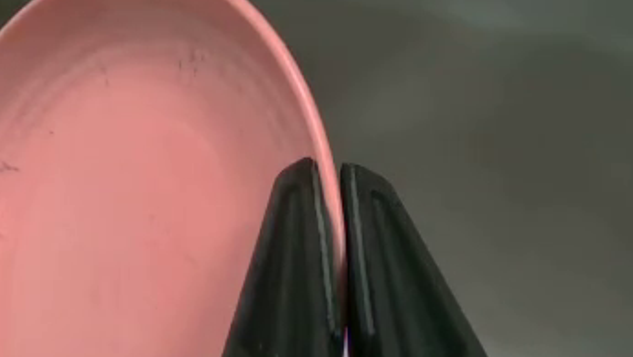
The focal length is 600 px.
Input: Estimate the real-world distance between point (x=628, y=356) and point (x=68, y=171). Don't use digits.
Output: Twenty-nine centimetres
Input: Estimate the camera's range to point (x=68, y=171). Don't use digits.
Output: Seventeen centimetres
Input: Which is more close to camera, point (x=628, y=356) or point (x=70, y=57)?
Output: Point (x=70, y=57)
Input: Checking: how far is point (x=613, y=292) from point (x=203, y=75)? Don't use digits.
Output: Thirty centimetres
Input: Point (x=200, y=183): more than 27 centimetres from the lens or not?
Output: No
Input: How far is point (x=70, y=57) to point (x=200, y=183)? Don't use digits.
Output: Six centimetres
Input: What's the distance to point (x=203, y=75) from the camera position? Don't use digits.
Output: Fourteen centimetres
